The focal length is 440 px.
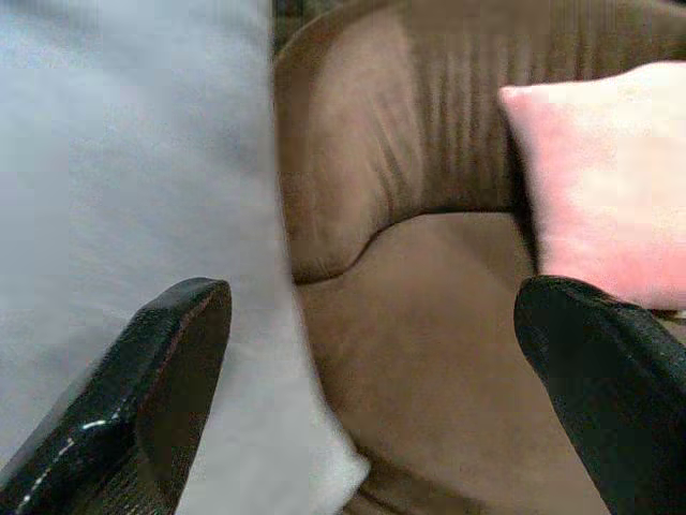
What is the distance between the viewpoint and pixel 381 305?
1.942 feet

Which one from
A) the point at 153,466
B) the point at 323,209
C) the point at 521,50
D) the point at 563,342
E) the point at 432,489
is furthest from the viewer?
the point at 521,50

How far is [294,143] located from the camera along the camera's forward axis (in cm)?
52.6

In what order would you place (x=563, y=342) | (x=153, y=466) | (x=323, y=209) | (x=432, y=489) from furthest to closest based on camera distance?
(x=323, y=209)
(x=432, y=489)
(x=563, y=342)
(x=153, y=466)

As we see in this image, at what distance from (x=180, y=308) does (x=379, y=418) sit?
0.444 metres

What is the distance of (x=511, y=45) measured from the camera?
0.706 m

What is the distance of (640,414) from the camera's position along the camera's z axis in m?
0.065

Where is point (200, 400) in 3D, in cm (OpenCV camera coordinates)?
(-2.7, 2.8, 8.3)

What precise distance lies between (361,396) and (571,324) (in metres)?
0.443

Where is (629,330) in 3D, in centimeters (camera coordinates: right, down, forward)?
(4.7, 1.2, 7.0)

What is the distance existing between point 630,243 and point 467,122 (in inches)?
12.22

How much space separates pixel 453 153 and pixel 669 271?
346 millimetres

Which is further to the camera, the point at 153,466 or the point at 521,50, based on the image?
the point at 521,50

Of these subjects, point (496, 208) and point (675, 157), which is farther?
point (496, 208)

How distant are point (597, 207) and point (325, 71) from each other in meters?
0.393

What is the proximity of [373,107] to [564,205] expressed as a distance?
0.298 metres

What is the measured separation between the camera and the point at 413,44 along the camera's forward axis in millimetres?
683

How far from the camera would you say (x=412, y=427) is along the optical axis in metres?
0.468

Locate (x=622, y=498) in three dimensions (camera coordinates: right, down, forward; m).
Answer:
(0.045, 0.039, 0.070)

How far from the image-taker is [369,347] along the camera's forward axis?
542mm

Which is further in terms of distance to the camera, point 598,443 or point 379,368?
point 379,368

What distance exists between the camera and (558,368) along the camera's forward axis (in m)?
0.087

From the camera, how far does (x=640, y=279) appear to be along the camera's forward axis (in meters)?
0.535
